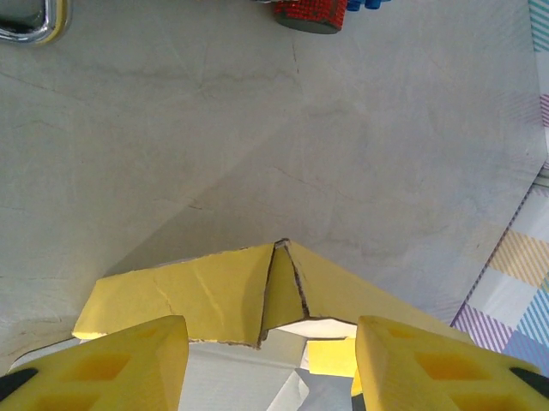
### Camera distance of the metal handle at (15, 33), in inches? Digits only.
4.9

### How should I move, left or right, to get my gripper in line with the metal handle at (15, 33)?
left

